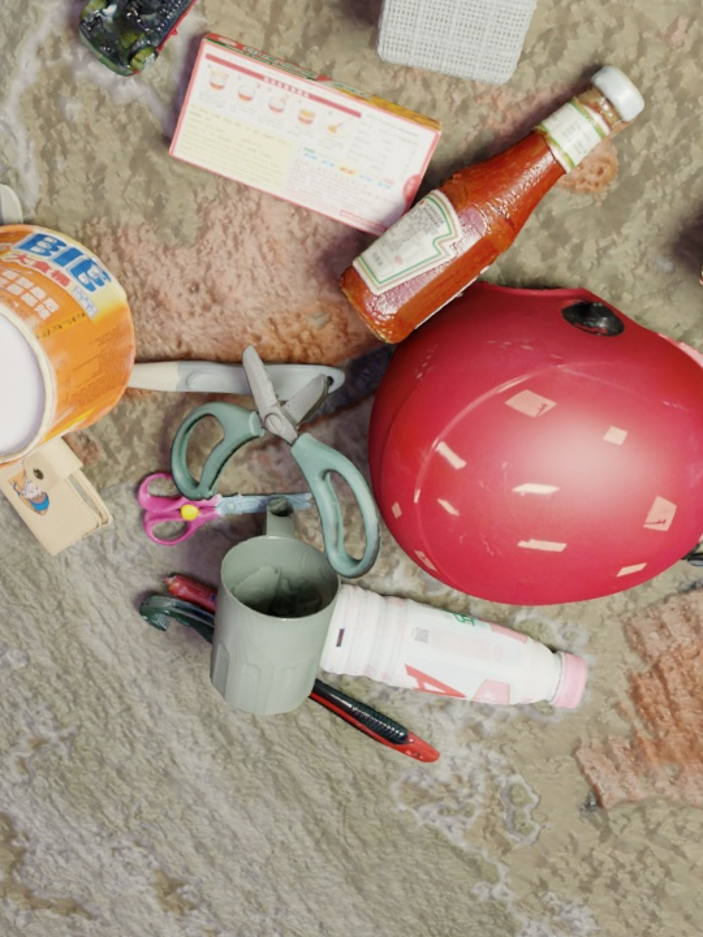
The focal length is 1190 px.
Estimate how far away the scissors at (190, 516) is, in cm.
89.7
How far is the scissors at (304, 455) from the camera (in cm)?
81.2
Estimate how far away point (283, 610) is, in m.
0.824
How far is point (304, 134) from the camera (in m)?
0.736
